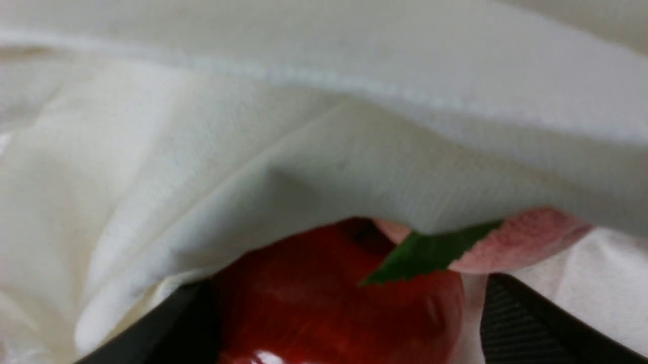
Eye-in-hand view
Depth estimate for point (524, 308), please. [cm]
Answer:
Roughly 10.2 cm from the viewpoint.
